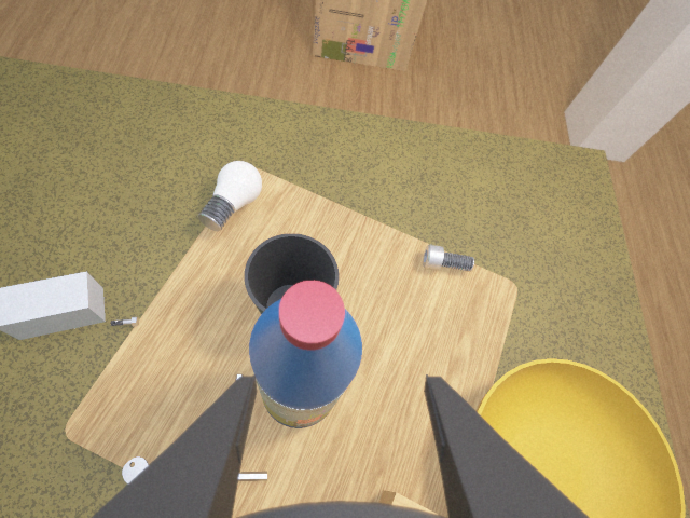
Find the distance between the cup located at (287, 267) and the camera.
The camera is 39.2 cm from the cup located at (287, 267).
In this picture, how far from the camera is the block located at (51, 305)?
35.3 cm.
Is it the bulb located at (231, 193) or the bottle located at (304, 369) that's farther from the camera?
The more distant is the bulb.
